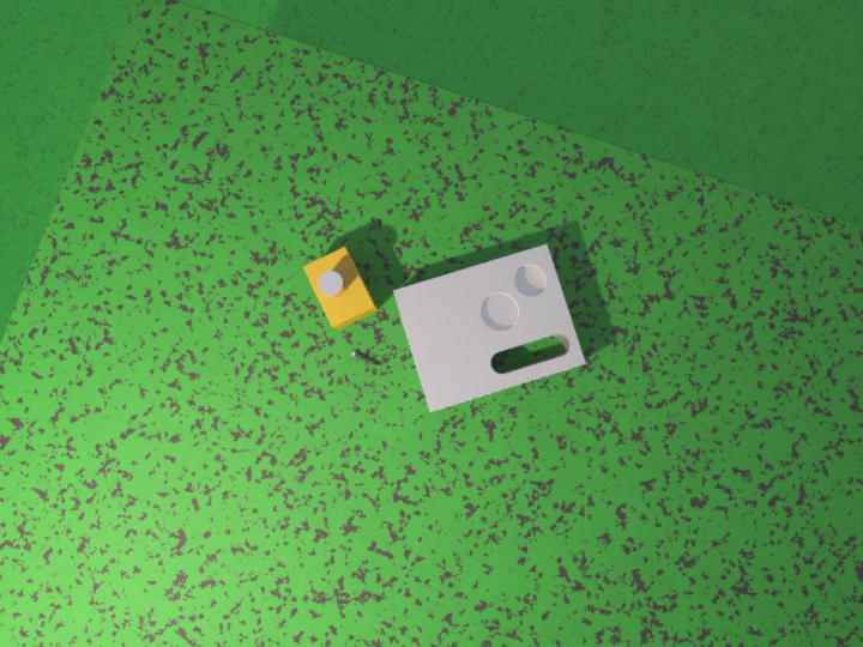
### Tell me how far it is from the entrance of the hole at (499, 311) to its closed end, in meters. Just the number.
0.007

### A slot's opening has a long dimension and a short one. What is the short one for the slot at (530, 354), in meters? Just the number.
0.023

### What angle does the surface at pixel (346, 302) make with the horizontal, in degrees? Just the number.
1

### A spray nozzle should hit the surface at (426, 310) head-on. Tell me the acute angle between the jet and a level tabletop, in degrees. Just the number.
90

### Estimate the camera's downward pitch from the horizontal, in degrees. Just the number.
86

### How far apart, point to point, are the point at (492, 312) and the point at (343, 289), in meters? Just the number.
0.155

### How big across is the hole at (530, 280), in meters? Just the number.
0.034

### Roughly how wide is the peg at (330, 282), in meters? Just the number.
0.024

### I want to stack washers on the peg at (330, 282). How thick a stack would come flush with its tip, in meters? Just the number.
0.023

